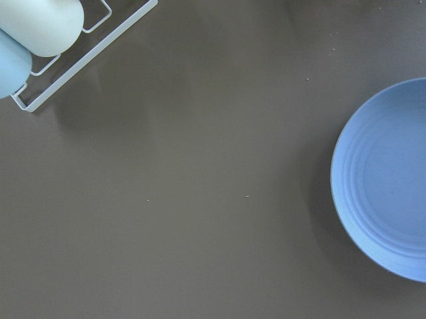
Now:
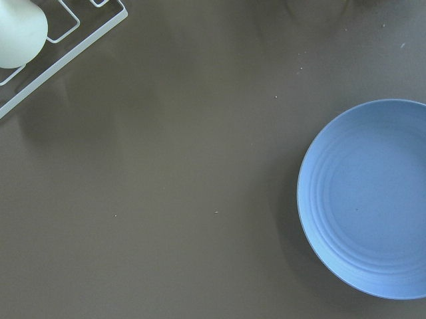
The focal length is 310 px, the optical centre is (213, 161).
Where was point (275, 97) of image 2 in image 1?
[306, 79]
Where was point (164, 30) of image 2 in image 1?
[192, 16]
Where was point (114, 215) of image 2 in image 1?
[148, 199]
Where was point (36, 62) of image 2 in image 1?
[70, 52]
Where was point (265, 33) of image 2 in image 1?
[296, 15]
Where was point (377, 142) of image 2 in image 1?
[414, 123]
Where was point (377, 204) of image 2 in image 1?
[414, 187]
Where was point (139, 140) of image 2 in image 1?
[170, 126]
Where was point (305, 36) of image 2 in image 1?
[337, 16]
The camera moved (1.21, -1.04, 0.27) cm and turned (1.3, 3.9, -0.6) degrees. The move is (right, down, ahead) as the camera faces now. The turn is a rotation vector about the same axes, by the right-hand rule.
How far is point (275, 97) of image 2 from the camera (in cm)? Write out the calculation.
In image 1: (306, 79)
Lens distortion: small
With the camera's turn undone = (306, 79) rotated by (-1.3, -3.9, 0.6) degrees = (284, 89)
Parallax in x = 284 - 275 = 9 px, too small to triangulate
Depth by eye ≈ 38.8 cm
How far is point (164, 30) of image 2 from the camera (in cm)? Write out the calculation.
In image 1: (192, 16)
Lens distortion: small
With the camera's turn undone = (192, 16) rotated by (-1.3, -3.9, 0.6) degrees = (172, 23)
Parallax in x = 172 - 164 = 8 px, too small to triangulate
Depth by eye ≈ 39.9 cm
